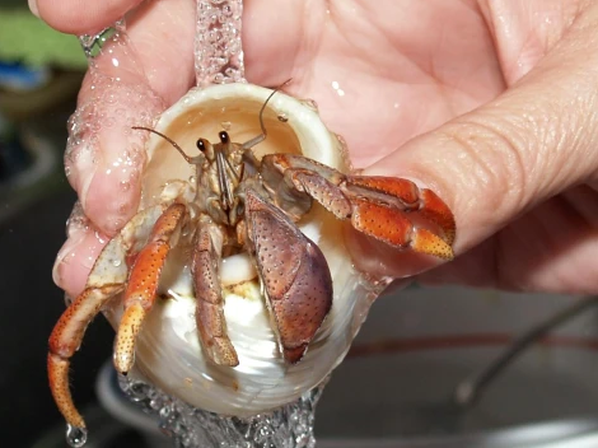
Estimate the camera's range to the hermit crab shell. Roughly is fine. Answer: 0.33 meters
Less than 0.5 meters between the lens and the hermit crab? Yes or no? Answer: yes
I want to know how far the surface at (339,13) is from the camera. Roughly is fine. Answer: 0.39 meters
which is nearer, the surface at (430,205) or the surface at (472,87) Answer: the surface at (430,205)
